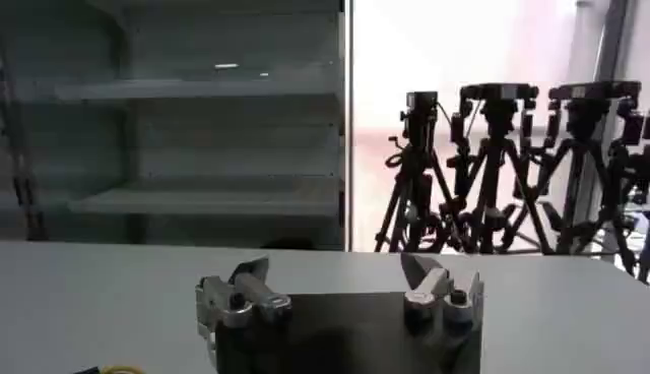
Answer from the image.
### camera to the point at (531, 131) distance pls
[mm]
1290 mm

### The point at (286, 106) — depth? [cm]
132.3 cm

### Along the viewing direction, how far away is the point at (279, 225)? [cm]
139.3 cm

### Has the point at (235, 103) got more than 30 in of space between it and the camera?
yes

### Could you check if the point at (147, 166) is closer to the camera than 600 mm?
no

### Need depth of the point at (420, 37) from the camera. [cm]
134.7 cm

